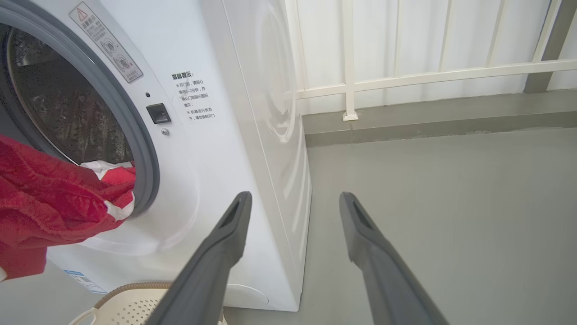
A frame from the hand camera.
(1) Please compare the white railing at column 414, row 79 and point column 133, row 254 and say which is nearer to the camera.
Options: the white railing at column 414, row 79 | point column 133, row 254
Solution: point column 133, row 254
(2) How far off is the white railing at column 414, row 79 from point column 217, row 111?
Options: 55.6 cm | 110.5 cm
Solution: 110.5 cm
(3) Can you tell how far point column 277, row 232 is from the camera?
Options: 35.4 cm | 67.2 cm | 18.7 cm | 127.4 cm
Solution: 35.4 cm
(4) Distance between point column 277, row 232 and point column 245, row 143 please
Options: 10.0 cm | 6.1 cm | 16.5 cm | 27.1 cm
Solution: 16.5 cm
